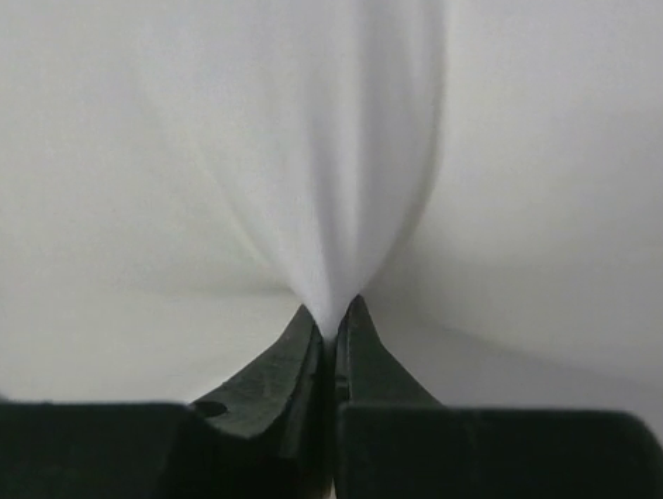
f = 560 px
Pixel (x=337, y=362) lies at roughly 9.6cm from the camera.
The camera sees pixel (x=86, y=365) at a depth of 18.0cm.
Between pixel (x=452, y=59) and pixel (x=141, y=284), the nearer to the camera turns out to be pixel (x=452, y=59).
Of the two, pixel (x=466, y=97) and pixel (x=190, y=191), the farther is pixel (x=190, y=191).
